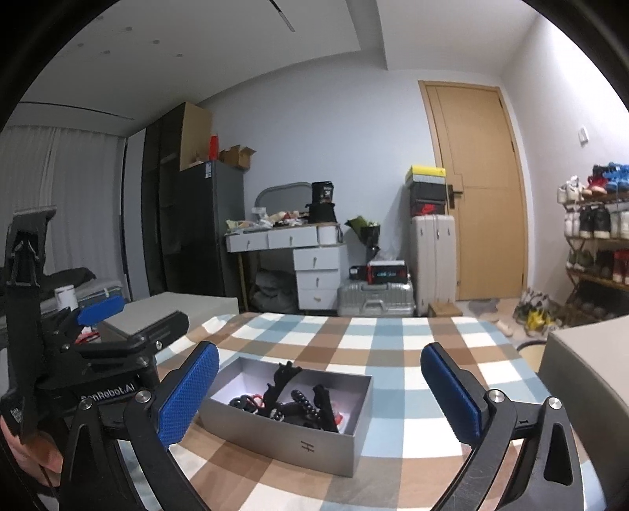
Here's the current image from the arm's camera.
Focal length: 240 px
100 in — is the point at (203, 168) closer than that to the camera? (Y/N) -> Y.
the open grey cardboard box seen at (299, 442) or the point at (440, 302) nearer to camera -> open grey cardboard box seen at (299, 442)
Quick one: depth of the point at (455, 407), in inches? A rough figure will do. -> 3
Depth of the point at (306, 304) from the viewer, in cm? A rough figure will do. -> 186
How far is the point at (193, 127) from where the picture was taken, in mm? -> 2079
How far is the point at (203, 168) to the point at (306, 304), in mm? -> 1531
